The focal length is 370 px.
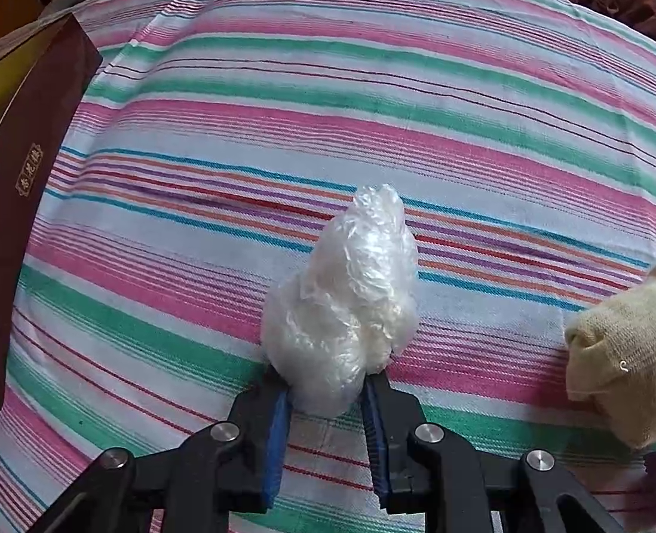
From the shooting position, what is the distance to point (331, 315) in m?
0.10

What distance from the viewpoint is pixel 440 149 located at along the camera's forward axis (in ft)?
0.50

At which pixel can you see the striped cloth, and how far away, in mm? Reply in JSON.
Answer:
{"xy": [388, 88], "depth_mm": 170}

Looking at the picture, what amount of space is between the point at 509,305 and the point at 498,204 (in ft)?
0.14

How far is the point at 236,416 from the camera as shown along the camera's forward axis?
3.33 inches

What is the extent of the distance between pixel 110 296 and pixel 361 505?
129 mm

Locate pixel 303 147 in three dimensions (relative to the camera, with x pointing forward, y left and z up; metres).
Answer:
(0.159, 0.011, 0.053)

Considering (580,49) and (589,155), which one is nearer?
(589,155)

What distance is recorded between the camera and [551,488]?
54mm

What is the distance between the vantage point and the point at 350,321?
0.10 m

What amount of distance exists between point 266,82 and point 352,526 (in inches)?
8.13

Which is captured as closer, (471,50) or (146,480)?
(146,480)

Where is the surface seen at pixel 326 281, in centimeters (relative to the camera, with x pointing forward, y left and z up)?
(10.3, 0.0, -0.4)

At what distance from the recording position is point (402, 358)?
12.2 centimetres

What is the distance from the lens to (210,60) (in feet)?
0.64

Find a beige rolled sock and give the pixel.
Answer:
[651, 357]

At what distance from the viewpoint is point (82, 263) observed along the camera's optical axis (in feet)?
0.48

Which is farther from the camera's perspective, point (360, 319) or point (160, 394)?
point (160, 394)

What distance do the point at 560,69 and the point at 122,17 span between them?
1.222ft

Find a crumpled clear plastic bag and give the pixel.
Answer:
(346,309)
